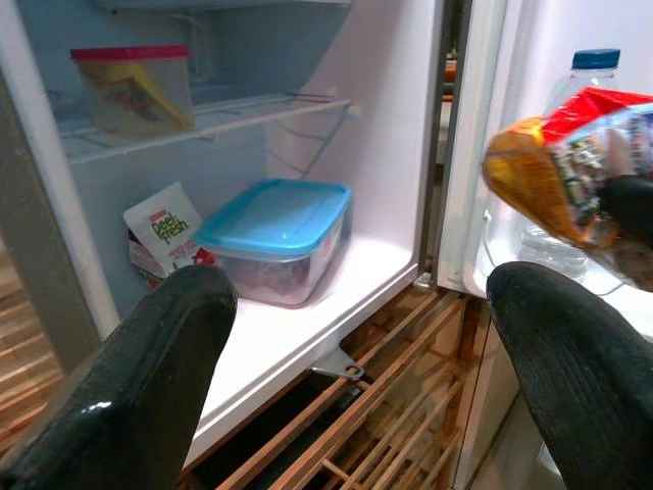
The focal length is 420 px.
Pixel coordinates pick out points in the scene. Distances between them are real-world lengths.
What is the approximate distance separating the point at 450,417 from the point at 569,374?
0.776 metres

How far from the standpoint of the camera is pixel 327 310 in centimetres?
44.1

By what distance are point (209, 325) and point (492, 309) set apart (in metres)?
0.067

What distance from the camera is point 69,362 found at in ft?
0.744

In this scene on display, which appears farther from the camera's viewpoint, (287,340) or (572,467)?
(287,340)

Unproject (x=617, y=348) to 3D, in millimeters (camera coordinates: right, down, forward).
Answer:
(44, 16, 63)

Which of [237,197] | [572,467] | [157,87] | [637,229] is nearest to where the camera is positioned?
[572,467]

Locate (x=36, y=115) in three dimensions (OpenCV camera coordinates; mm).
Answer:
(-129, -57, 179)

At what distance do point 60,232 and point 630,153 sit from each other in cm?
27.0

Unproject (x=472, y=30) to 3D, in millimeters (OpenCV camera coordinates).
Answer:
(125, -192, 368)

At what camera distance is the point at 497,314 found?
0.325 feet

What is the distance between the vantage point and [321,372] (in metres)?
0.413

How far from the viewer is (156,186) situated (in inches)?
16.30

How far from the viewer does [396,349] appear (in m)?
0.465

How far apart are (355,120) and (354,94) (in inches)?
1.21

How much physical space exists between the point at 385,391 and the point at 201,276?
35.0 centimetres

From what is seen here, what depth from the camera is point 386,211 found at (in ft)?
1.736

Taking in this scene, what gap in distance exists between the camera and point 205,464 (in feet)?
1.120

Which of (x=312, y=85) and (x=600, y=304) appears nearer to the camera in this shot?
(x=600, y=304)

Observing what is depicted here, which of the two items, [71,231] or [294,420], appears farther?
[294,420]

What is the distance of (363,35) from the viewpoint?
1.496ft

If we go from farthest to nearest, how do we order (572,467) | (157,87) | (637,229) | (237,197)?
(237,197)
(157,87)
(637,229)
(572,467)

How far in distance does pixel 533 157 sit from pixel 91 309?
0.804 ft
